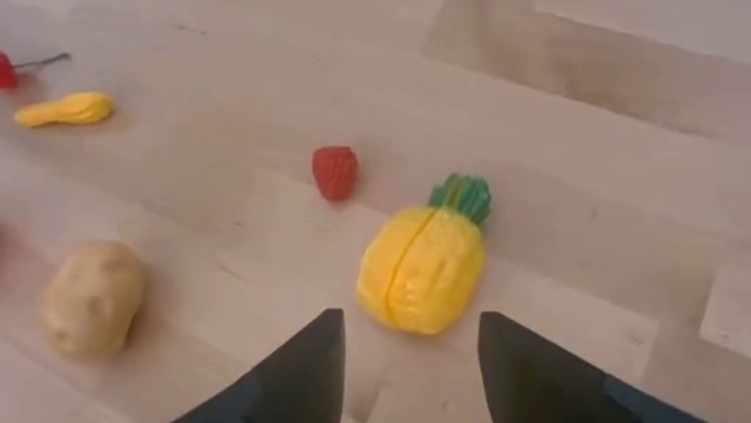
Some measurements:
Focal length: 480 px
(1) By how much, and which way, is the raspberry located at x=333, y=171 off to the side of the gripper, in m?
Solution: 0.031 metres to the left.
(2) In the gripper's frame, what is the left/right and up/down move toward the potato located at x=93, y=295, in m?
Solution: 0.139 metres to the left; 0.042 metres down.
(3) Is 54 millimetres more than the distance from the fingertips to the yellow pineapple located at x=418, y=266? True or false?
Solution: False.
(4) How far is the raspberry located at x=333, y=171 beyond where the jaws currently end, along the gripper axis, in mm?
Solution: About 137 millimetres.
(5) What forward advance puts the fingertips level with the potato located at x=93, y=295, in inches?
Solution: About 3.9 inches.
